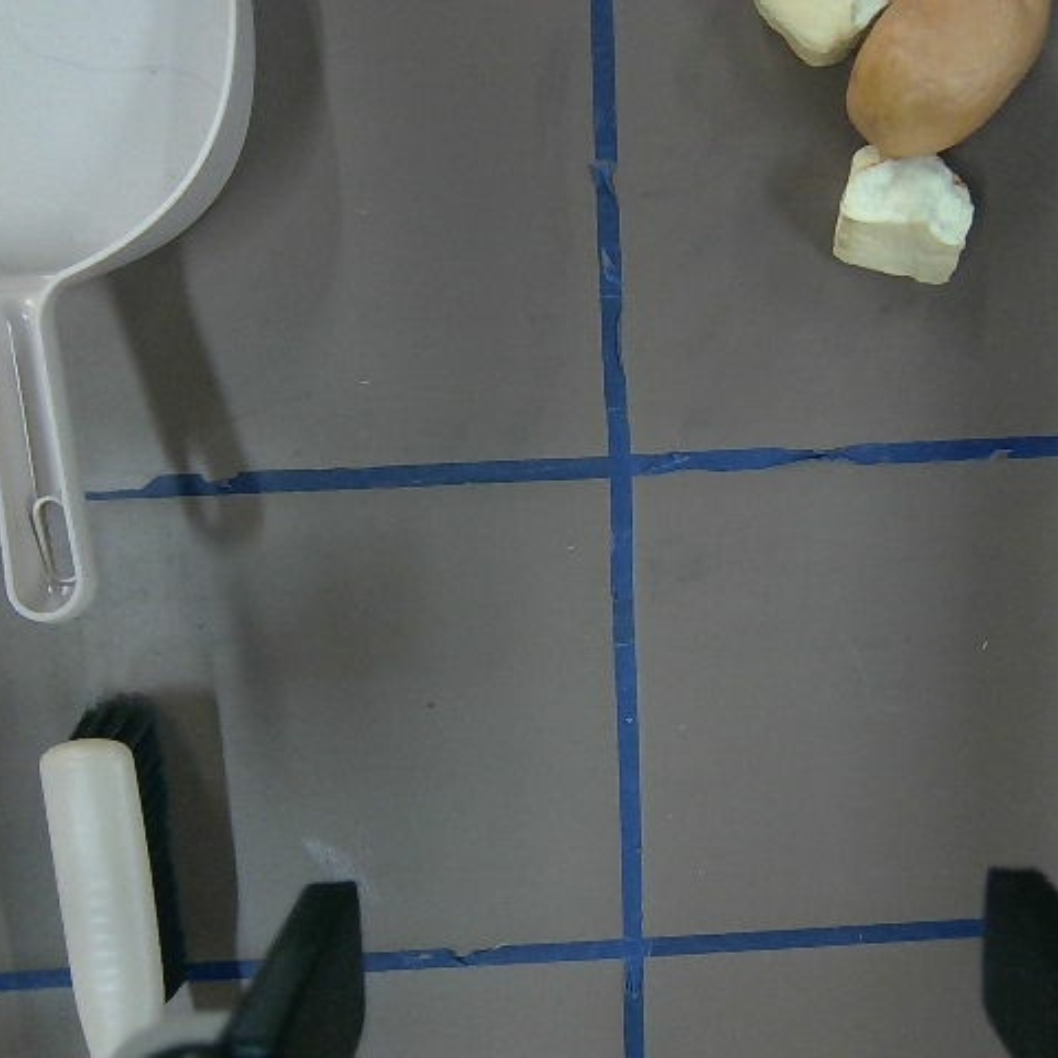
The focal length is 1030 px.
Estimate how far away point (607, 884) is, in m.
0.501
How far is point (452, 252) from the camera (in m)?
0.456
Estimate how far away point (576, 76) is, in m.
0.447
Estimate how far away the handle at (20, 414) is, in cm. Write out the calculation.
Real size ≈ 12.8 cm
Edge pixels: (2, 298), (54, 620)
Size in the image = √((54 - 2)² + (620 - 298)²) = 326 px
Distance from the camera = focal length × real size / size in the image = 1030 × 12.8 / 326 = 40.4 cm
